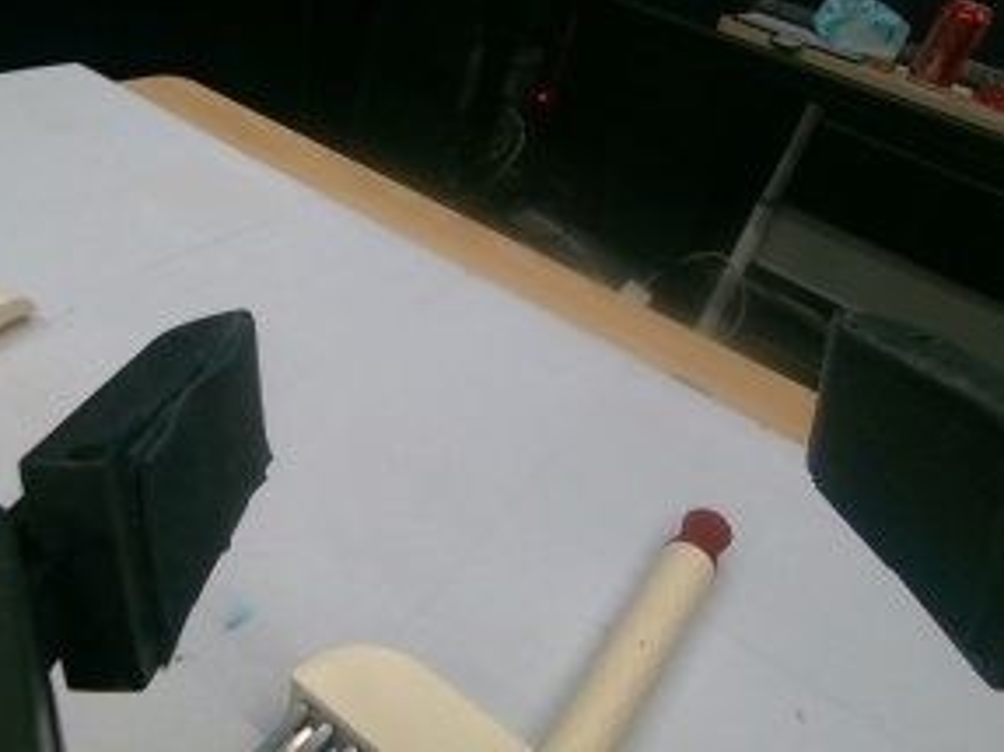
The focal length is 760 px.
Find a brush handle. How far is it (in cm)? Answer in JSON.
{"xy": [631, 659], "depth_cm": 25.8}
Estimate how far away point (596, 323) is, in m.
0.51
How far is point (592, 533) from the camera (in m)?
0.33
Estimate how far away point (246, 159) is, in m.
0.54
